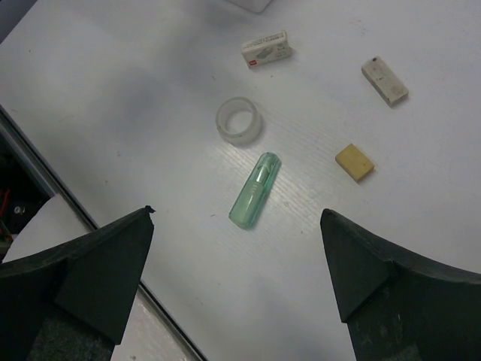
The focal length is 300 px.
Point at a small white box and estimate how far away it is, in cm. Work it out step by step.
Location: (266, 49)
Edges: (244, 56), (287, 42)
Size in pixels = sqrt((287 - 244)^2 + (56 - 42)^2) = 45 px
Physical size ≈ 5.2 cm
Depth = focal length * physical size / size in pixels = 300 * 5.2 / 45 = 34.7 cm
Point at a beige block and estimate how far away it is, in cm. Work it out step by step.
Location: (358, 165)
Edges: (342, 150), (367, 175)
Size in pixels = sqrt((367 - 342)^2 + (175 - 150)^2) = 35 px
Physical size ≈ 3.3 cm
Depth = focal length * physical size / size in pixels = 300 * 3.3 / 35 = 28.3 cm
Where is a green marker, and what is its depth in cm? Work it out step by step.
Location: (246, 210)
Edges: (237, 225), (275, 155)
Size in pixels = sqrt((275 - 237)^2 + (225 - 155)^2) = 80 px
Physical size ≈ 8.5 cm
Depth = focal length * physical size / size in pixels = 300 * 8.5 / 80 = 31.9 cm
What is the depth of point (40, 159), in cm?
43.0
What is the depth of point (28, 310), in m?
0.07
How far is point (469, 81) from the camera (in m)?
0.28
